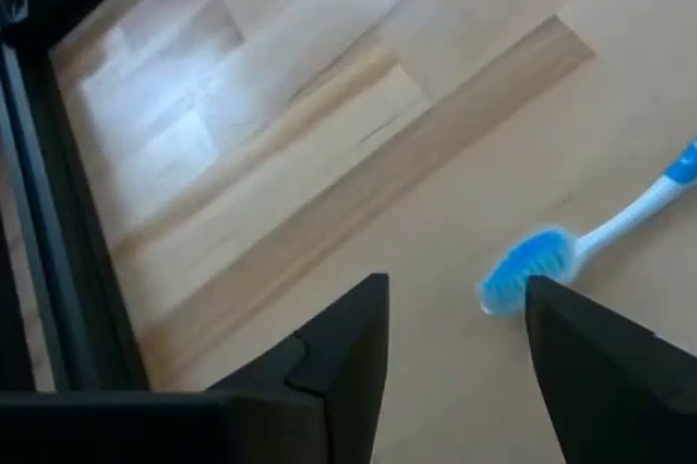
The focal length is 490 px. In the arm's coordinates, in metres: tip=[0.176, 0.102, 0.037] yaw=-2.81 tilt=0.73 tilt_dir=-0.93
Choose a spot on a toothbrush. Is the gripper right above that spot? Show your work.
Toothbrush: at (550, 256)
Going straight down, the gripper lands at: (484, 315)
Offset right in the image ≈ 0.021 m
Offset up in the image ≈ 0.015 m
Image right, in the arm's axes = (cos(yaw), sin(yaw)) = (cos(-2.81), sin(-2.81)) = (-0.946, -0.326)
Image up, in the arm's axes = (-sin(yaw), cos(yaw)) = (0.326, -0.946)
Move = offset right × image right + offset up × image up = 0.021 × (-0.946, -0.326) + 0.015 × (0.326, -0.946) = (-0.015, -0.021) m
Target = tip + move = (0.176, 0.102) + (-0.015, -0.021) = (0.161, 0.081) m
Length of the move = √((-0.015)² + (-0.021)²) = 0.026 m
Lined up (within 0.02 m)? 0.026 ≥ 0.02, so no
